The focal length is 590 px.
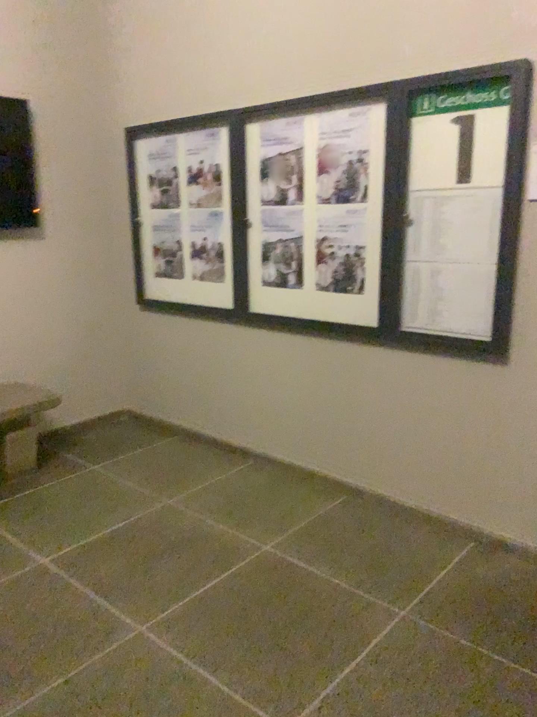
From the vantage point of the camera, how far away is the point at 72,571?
2441mm

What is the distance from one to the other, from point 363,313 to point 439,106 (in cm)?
99

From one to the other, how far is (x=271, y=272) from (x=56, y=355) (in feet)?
5.27

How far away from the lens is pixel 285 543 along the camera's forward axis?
2635mm

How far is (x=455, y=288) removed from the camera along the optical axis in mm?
2576

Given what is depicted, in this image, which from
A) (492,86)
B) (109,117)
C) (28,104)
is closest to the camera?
(492,86)

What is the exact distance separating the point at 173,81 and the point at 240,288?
4.30 feet

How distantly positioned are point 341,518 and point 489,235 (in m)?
1.45

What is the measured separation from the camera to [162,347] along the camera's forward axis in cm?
406

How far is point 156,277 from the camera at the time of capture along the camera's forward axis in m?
3.96

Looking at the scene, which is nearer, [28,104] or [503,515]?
[503,515]

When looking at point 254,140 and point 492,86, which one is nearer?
point 492,86

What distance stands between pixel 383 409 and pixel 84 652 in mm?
1695

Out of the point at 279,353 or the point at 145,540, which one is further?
the point at 279,353

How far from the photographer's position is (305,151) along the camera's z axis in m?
2.99

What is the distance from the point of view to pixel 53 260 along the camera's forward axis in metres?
3.79

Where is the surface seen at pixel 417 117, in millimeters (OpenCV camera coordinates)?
(640, -997, 2543)

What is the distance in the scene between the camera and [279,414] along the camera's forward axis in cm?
343

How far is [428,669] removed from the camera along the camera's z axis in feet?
6.30

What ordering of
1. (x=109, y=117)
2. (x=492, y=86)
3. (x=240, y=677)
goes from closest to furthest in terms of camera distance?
(x=240, y=677)
(x=492, y=86)
(x=109, y=117)

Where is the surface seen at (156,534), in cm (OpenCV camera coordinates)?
(-51, 84, 271)

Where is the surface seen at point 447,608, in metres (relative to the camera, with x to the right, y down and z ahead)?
(0.67, 0.96, 2.21)

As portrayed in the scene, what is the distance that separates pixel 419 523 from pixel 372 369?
2.50ft
